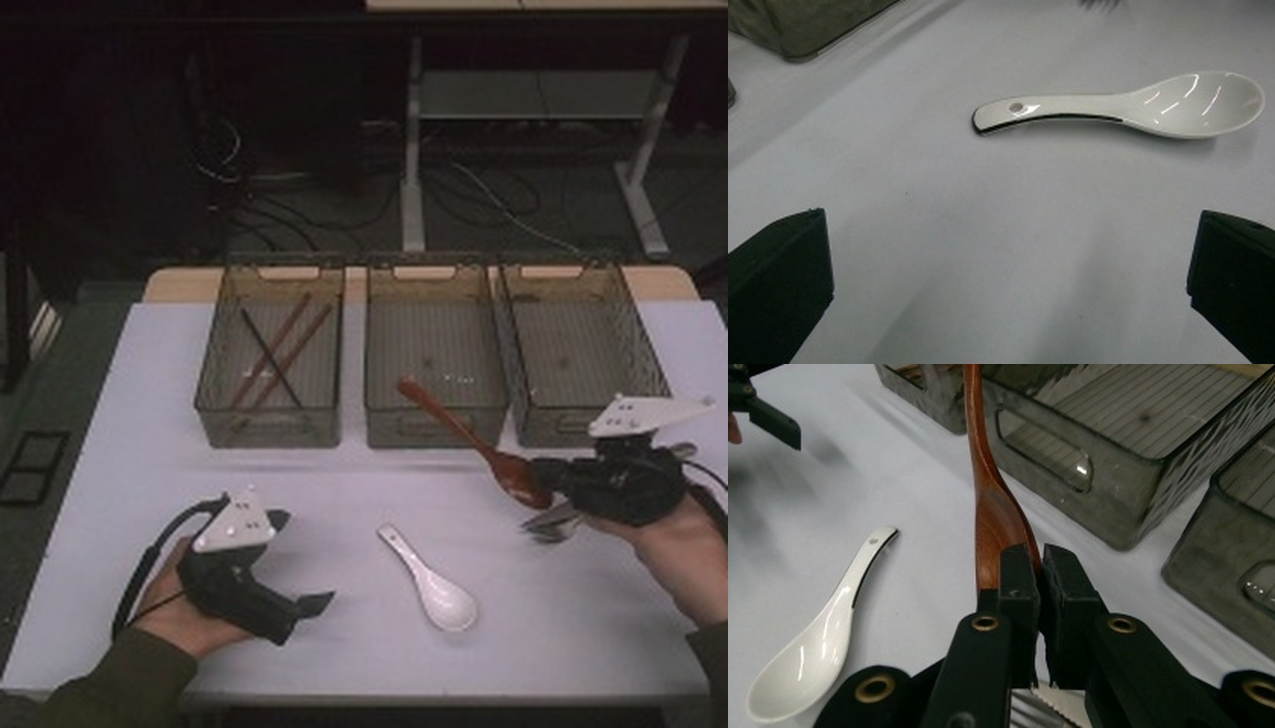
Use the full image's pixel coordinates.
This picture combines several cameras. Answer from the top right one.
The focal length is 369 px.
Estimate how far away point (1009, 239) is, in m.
0.14
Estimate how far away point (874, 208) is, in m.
0.15
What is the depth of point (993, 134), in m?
0.17
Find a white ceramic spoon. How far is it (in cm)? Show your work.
Position in the image: (1126, 104)
Opposite edges: (986, 104), (1264, 104)
Span in the image = 1264 − 986 = 278 px
True span ≈ 12.7 cm
Distance from the camera = focal length × true span ÷ span in the image = 369 × 12.7 ÷ 278 = 16.9 cm
